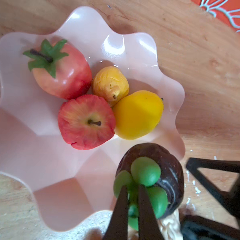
Input: Find how much the red strawberry at <66, 74> is above or below the end effector axis, per the wrist camera. Give it in centimetres. Leave out the unit. Use signs: + is up.
Output: 6.0
Input: gripper to the red apple at <86, 122>: go left or go right?
Output: left
Input: how much do we translate the arm in the plane at right angles to the fingers to target the dark brown round fruit at <168, 165>
Give it in centimetres. Leave out the unit. Positive means right and up.
Output: [2.9, 0.7]
Input: left/right + up/down from the gripper's centerline to the lemon at <137, 114>
Give it in centimetres. Leave out the unit. Use signs: + is right and up.
Output: [0.9, 0.7]
